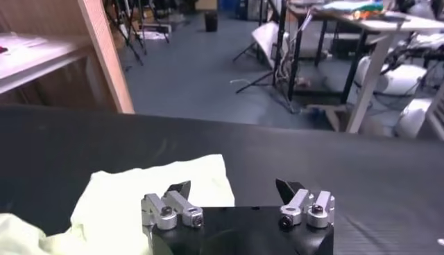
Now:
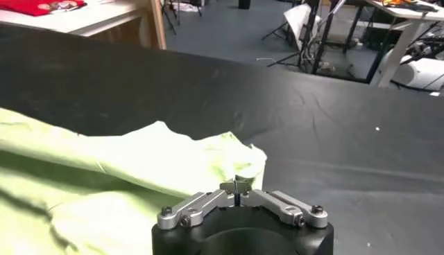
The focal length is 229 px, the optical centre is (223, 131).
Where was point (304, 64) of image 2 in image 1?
[279, 83]
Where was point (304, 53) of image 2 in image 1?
[278, 72]
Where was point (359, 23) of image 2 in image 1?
[325, 35]
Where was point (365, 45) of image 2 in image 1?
[335, 56]
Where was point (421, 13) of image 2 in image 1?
[395, 25]
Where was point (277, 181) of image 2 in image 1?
out of view
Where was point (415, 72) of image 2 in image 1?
[389, 79]
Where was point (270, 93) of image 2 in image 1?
[246, 181]
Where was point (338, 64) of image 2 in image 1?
[313, 78]
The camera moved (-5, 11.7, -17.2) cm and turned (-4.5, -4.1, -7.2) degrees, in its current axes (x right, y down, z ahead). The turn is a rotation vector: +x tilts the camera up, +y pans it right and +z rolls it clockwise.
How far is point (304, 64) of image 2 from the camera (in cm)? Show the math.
Match in image 1: (279, 83)
Lens distortion: small
Corrected for the turn = (279, 83) rotated by (4.5, 4.1, 7.2) degrees = (305, 71)
Shift in y = 71 - 64 = 7 px, too small to triangulate
Estimated depth ≈ 238.7 cm
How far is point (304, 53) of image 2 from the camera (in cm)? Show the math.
Match in image 1: (278, 72)
Lens distortion: small
Corrected for the turn = (278, 72) rotated by (4.5, 4.1, 7.2) degrees = (306, 60)
Shift in y = 60 - 53 = 7 px, too small to triangulate
Estimated depth ≈ 212.4 cm
